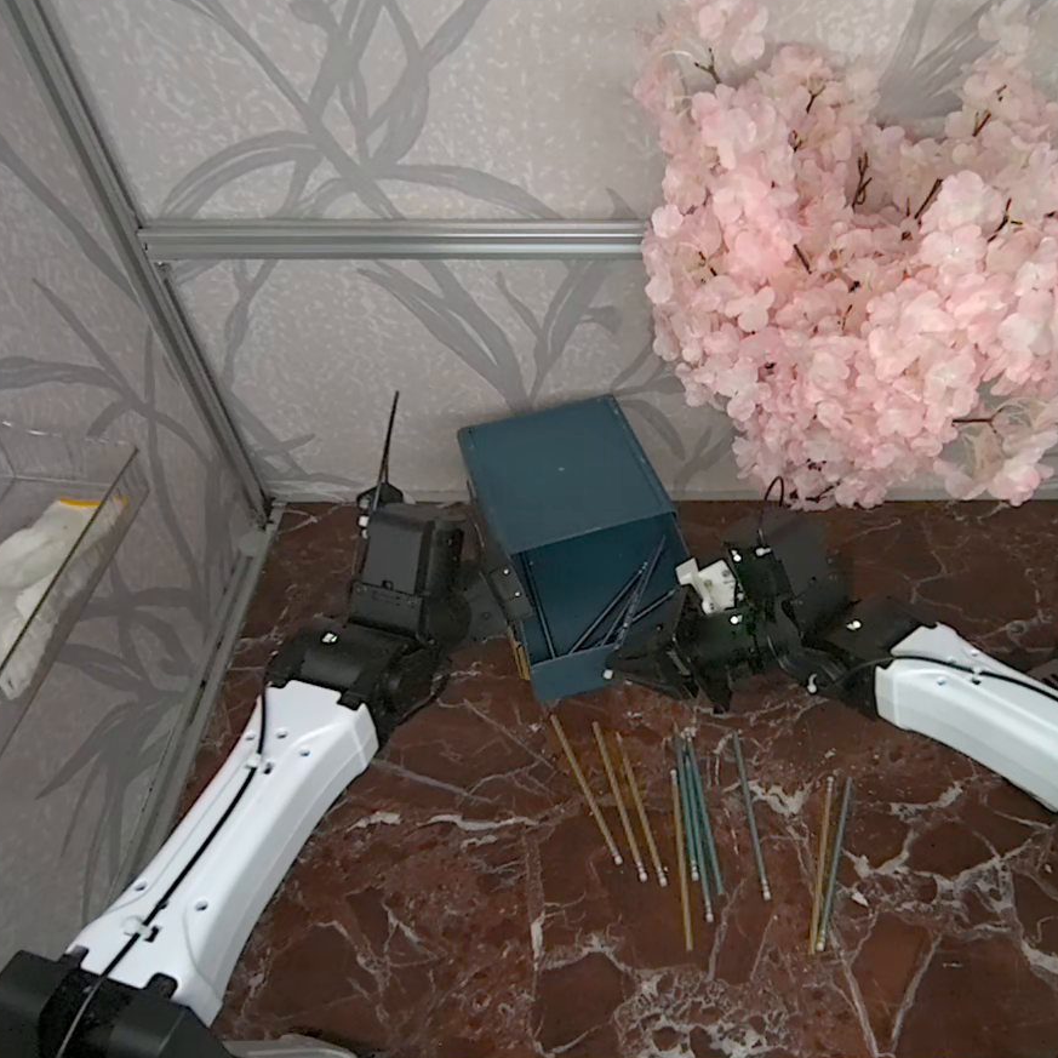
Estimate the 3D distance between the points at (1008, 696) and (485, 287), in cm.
75.3
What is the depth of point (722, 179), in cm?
67.8
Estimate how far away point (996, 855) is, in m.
0.91
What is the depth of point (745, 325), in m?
0.74
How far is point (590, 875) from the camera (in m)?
0.90
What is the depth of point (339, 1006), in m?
0.82
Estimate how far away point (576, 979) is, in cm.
83.8
